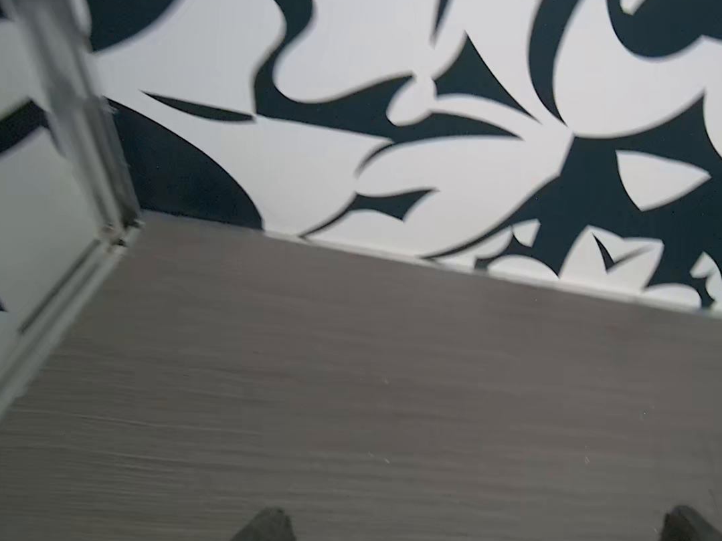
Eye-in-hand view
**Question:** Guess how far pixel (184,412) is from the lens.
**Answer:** It's about 0.409 meters away.

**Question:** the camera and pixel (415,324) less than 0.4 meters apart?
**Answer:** Nope

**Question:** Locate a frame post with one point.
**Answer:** (58,103)

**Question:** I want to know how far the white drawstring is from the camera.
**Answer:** This photo doesn't show any white drawstring.

